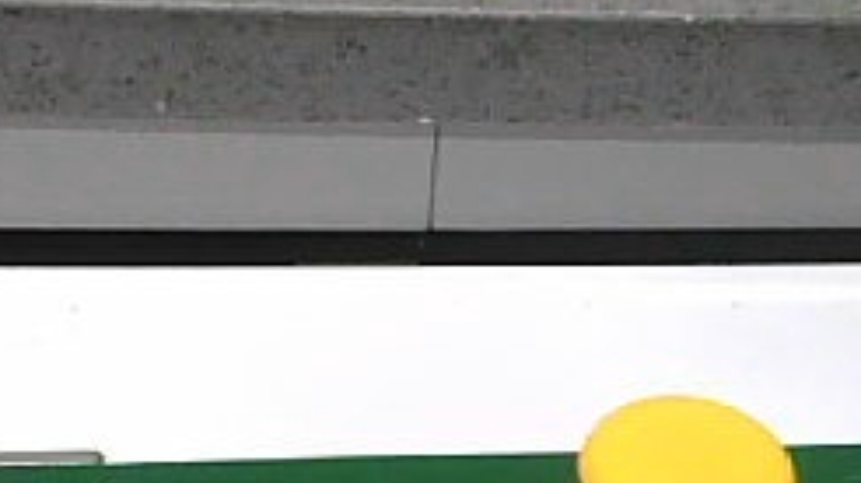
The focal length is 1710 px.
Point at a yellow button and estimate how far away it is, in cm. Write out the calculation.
Location: (684, 470)
Edge pixels: (582, 474), (796, 474)
Span in pixels = 796 - 582 = 214 px
True span ≈ 3.7 cm
Depth = focal length × true span / span in pixels = 1710 × 3.7 / 214 = 29.6 cm
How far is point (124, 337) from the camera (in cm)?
55.2
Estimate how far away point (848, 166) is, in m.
0.595
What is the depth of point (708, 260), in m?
0.620
